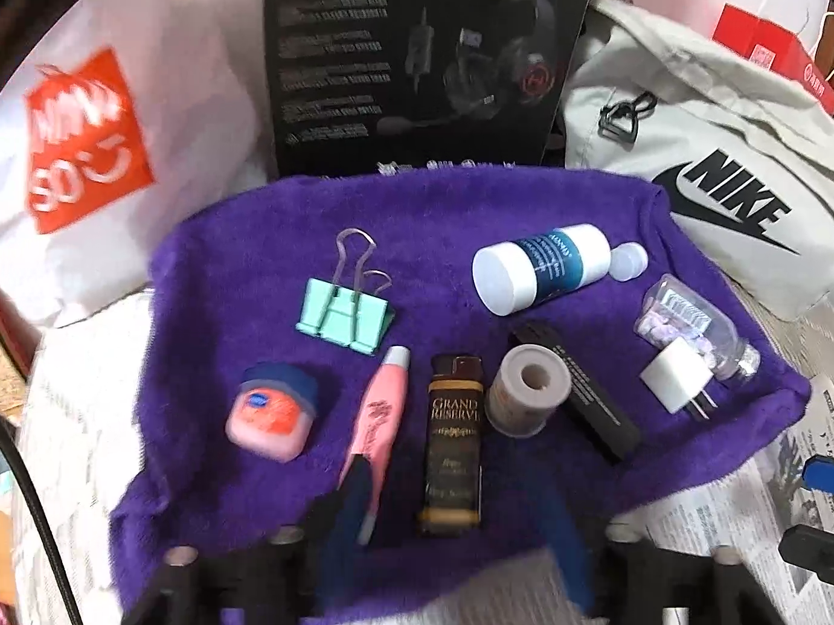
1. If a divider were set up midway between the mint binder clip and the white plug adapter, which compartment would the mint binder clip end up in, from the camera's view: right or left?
left
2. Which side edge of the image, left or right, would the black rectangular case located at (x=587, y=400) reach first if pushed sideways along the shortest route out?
right
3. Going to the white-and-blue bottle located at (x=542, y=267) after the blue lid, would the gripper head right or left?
right
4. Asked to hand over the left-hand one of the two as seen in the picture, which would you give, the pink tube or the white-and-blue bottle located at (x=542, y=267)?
the pink tube
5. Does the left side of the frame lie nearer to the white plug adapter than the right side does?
no
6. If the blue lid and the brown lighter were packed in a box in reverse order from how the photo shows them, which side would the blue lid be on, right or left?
right
